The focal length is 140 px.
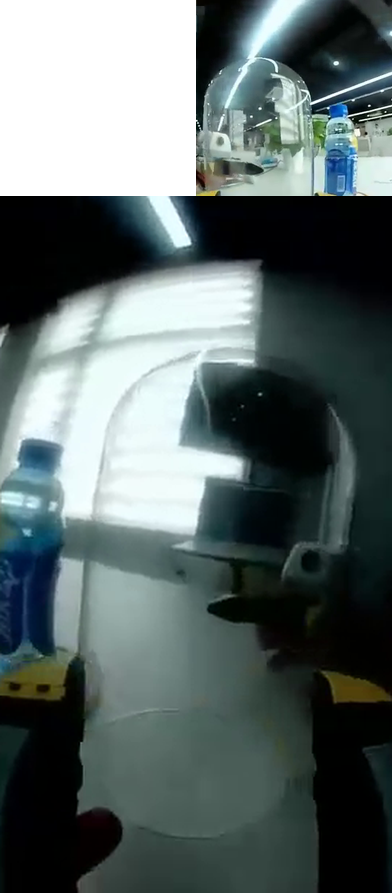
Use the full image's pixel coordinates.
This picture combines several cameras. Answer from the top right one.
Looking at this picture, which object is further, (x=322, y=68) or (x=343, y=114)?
(x=322, y=68)

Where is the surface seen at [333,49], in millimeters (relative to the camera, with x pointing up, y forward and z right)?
(1078, 2922, 902)

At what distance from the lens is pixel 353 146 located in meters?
0.234

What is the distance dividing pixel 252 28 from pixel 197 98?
131.19 inches

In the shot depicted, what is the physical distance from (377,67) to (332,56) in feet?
4.623

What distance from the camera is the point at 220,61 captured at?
283.3cm

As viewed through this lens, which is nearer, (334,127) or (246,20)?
(334,127)

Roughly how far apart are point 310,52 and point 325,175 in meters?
3.011

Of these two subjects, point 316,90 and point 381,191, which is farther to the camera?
point 316,90

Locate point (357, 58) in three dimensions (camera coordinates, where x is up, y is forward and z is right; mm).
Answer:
(1018, 3104, 1550)

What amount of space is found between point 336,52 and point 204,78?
3.368 m

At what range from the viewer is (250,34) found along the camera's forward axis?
7.693 ft

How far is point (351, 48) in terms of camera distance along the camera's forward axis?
9.296ft

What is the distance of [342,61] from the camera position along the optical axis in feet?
10.655

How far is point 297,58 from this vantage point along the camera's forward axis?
10.387ft

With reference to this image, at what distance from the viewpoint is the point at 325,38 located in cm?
264.4

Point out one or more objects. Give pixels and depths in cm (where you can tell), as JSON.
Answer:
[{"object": "clear glass dome cover", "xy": [259, 128]}, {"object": "blue Mizone bottle", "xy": [340, 154], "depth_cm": 23.0}]

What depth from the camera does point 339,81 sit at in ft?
13.210
